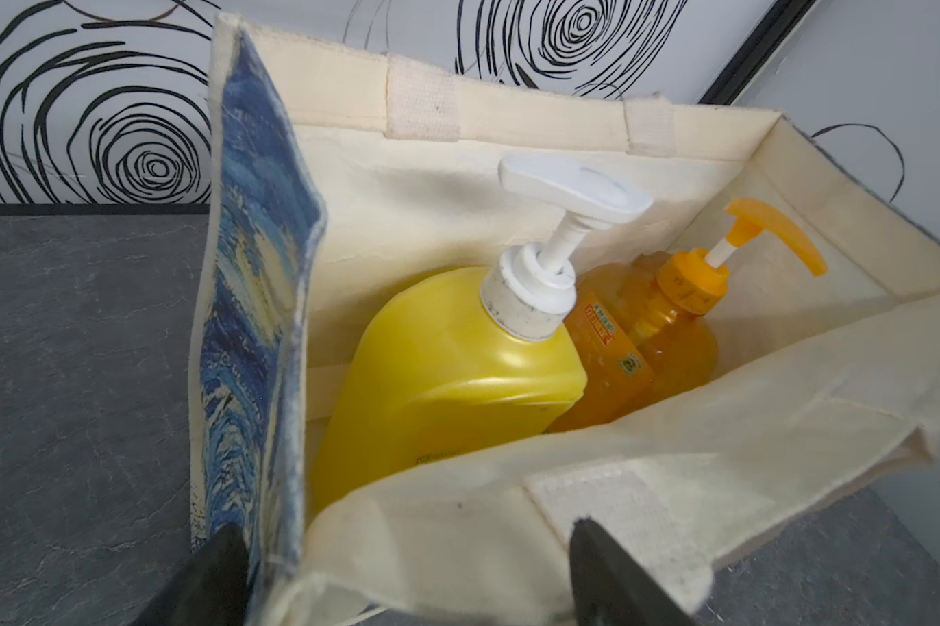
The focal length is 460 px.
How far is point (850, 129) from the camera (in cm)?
59.0
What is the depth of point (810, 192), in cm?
27.3
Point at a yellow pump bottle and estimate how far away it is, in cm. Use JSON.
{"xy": [464, 374], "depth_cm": 18.6}
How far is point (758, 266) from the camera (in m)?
0.291
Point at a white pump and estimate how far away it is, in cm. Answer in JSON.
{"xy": [528, 292], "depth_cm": 17.7}
